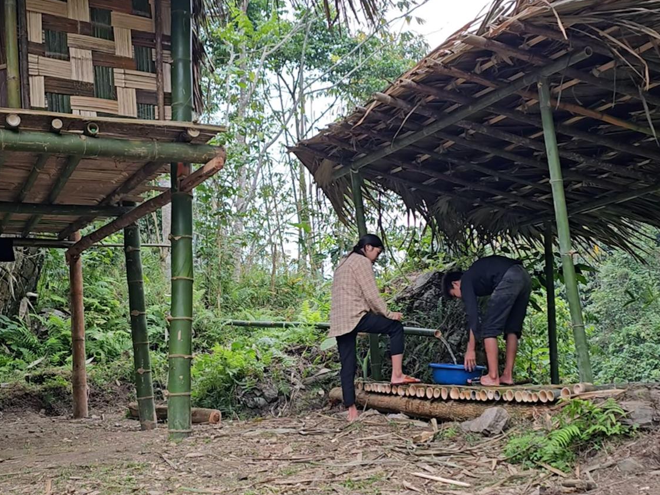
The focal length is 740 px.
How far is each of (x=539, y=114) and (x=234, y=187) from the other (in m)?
11.7

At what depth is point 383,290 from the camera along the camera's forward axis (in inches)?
389

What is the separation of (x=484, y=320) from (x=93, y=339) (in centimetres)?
737

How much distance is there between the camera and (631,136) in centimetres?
627

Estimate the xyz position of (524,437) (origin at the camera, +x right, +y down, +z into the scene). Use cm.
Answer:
(126, 123, 468)

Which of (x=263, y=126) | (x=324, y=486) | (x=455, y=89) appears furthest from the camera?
(x=263, y=126)

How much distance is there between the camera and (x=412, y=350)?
28.4ft

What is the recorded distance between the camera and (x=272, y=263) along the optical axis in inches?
676

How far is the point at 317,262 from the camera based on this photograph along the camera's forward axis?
52.8 feet

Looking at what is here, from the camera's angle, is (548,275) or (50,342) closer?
(548,275)

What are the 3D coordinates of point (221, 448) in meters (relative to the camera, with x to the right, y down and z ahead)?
(-0.81, 1.52, 5.69)

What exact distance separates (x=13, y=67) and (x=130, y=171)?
1210 millimetres

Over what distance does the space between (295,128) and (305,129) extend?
28cm

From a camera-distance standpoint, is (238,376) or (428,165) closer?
(428,165)

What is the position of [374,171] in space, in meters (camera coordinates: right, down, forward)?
(0.45, -0.76, 7.38)

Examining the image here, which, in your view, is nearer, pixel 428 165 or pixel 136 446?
pixel 136 446

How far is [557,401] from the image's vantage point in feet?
15.9

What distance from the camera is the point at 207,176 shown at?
618cm

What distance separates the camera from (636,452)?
4108mm

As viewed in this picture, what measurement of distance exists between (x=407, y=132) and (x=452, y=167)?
3.43ft

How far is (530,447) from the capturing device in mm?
4552

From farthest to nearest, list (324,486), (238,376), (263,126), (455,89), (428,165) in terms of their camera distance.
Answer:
(263,126) > (238,376) > (428,165) > (455,89) > (324,486)

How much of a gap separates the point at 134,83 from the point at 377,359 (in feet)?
11.5
